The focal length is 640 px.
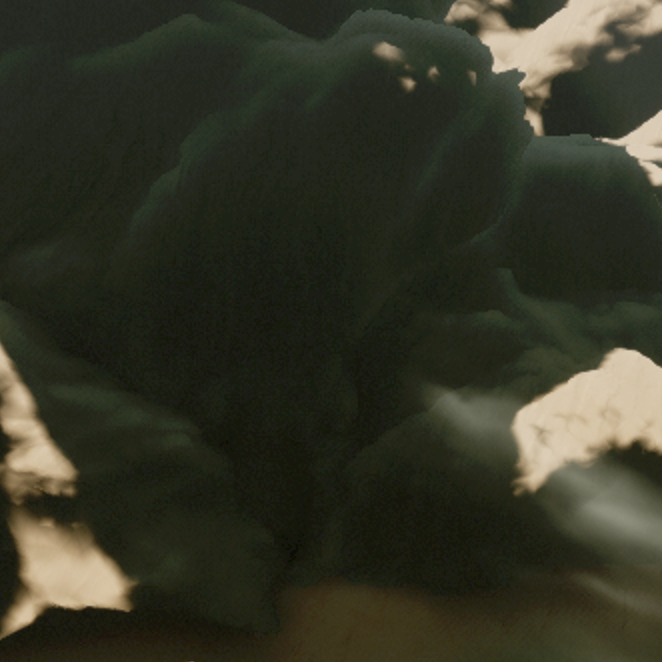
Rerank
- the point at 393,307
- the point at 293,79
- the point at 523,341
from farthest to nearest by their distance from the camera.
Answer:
the point at 393,307 → the point at 293,79 → the point at 523,341

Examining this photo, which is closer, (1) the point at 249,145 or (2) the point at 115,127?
(1) the point at 249,145

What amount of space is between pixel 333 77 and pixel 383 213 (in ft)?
22.7

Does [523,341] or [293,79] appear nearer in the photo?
[523,341]

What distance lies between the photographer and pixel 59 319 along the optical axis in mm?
35776

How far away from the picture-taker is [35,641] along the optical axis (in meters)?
25.2

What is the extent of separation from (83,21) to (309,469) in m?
31.6

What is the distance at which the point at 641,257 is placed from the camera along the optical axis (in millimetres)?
42289

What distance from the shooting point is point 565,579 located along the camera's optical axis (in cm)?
2766

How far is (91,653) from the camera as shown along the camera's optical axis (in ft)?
82.3

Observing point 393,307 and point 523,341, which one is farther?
point 393,307

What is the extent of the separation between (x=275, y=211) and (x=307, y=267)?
3.00 m

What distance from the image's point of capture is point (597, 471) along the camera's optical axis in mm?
24017

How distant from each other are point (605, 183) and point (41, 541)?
3842 cm

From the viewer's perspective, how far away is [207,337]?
114ft

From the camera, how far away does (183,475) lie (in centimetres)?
2956

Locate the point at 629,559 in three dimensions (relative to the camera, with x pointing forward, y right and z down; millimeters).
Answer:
(25143, 12789, 9820)

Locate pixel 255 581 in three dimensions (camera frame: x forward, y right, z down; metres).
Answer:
(27.74, -3.04, 10.72)

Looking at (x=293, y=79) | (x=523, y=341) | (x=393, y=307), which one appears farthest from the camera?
(x=393, y=307)

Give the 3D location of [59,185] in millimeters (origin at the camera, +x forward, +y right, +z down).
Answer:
(39408, -14498, -7906)

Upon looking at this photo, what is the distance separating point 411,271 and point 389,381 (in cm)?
794

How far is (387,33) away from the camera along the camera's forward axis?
3584cm

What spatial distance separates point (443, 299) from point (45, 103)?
25.3m
